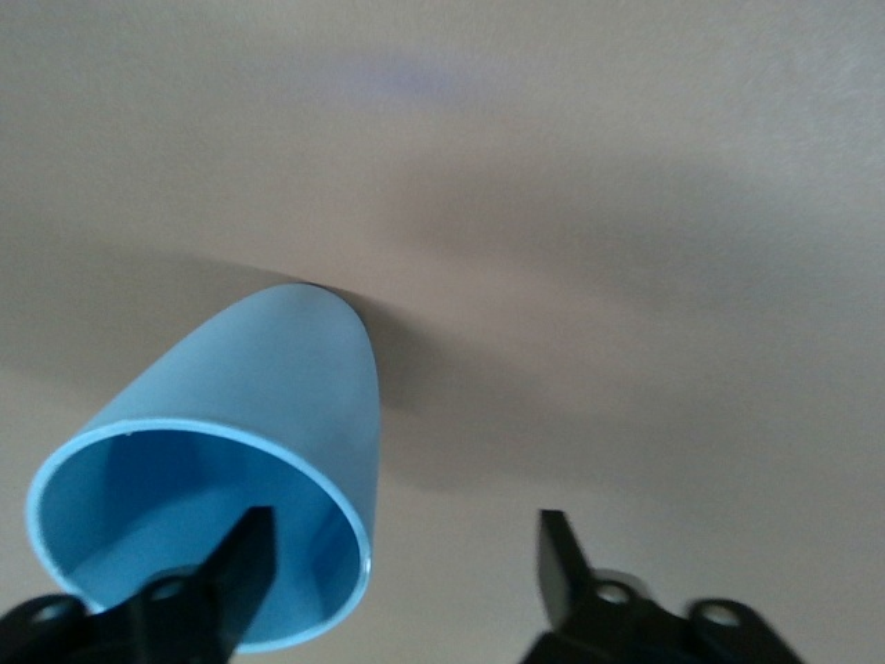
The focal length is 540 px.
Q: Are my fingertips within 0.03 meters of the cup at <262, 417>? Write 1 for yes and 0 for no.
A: 0
